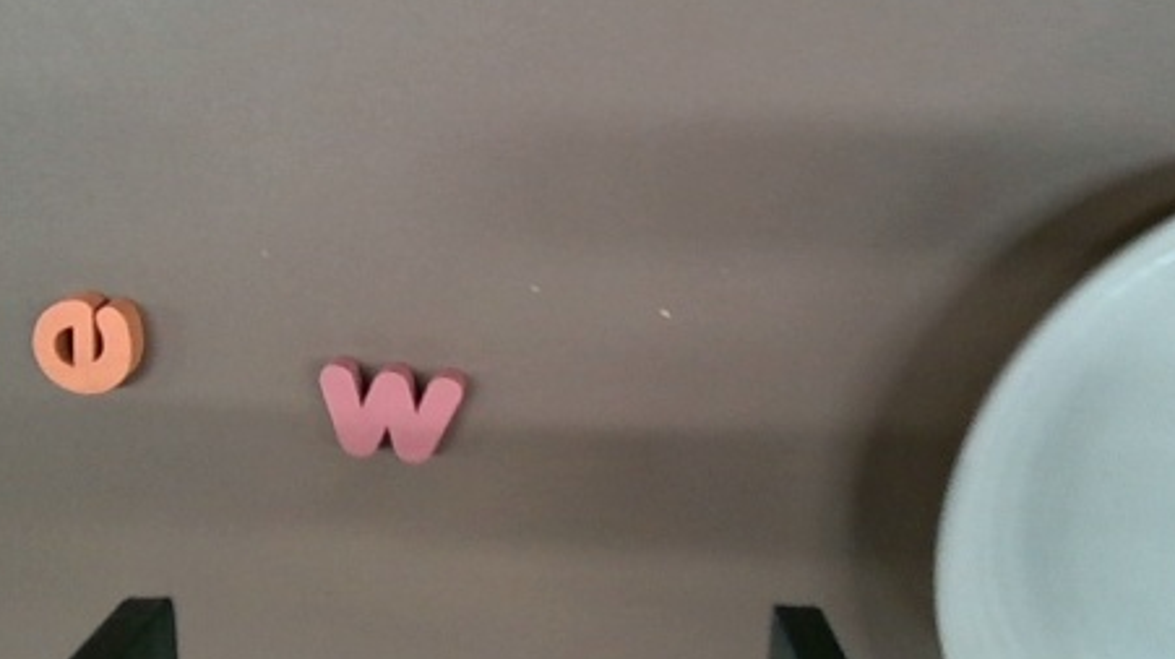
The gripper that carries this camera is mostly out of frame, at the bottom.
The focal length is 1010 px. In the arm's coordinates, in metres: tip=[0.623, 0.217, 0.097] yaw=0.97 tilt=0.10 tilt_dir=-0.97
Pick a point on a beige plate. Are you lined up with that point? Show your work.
Beige plate: at (1168, 522)
Where the gripper would land: (517, 408)
Error right in the image: about 0.170 m
Error up in the image: about -0.030 m
Image right, in the arm's axes = (cos(yaw), sin(yaw)) = (cos(0.97), sin(0.97)) = (0.565, 0.825)
Image up, in the arm's axes = (-sin(yaw), cos(yaw)) = (-0.825, 0.565)
Move = error right * image right + error up * image up = 0.170 * (0.565, 0.825) + (-0.030) * (-0.825, 0.565) = (0.121, 0.123) m
Goal = tip + move = (0.623, 0.217) + (0.121, 0.123) = (0.744, 0.340) m
Distance to move = sqrt(0.121^2 + 0.123^2) = 0.173 m
Lined up (within 0.02 m)? 0.173 >= 0.02, so no
